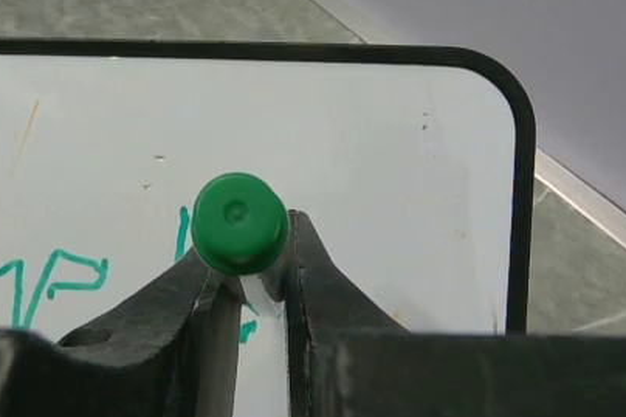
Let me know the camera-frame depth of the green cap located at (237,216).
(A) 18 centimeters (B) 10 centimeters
(B)
